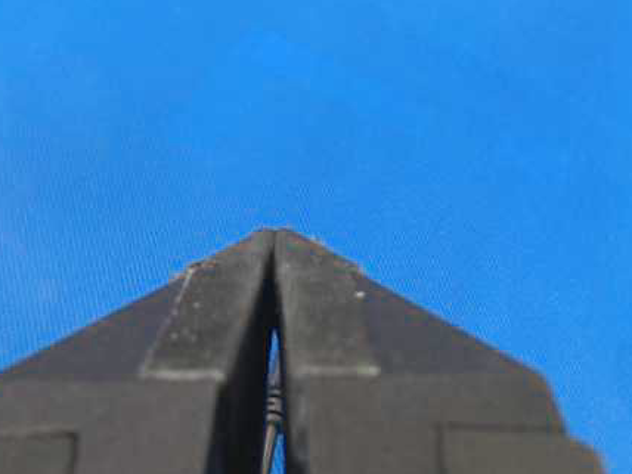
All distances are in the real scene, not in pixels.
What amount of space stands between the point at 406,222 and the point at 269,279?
0.531ft

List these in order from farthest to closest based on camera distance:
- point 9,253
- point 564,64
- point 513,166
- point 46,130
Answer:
point 564,64 > point 513,166 > point 46,130 > point 9,253

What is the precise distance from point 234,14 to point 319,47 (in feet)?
0.108

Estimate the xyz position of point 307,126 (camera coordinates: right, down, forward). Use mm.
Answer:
(-3, -36, 315)

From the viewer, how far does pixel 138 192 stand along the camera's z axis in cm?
28.1

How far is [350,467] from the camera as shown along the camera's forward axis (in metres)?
0.080

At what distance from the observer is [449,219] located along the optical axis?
0.305m

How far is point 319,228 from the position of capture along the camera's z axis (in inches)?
11.41

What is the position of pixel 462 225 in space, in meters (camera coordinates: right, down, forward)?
(0.046, -0.004, 0.305)

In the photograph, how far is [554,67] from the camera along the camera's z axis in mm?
368

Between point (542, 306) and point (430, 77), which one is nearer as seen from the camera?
point (542, 306)

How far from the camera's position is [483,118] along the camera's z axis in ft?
1.114

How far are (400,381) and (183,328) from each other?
0.028 metres

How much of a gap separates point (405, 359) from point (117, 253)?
0.588ft

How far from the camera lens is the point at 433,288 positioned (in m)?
0.286

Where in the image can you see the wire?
(273, 412)

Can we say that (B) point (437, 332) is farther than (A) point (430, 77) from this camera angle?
No

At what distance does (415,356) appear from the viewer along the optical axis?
0.325 ft
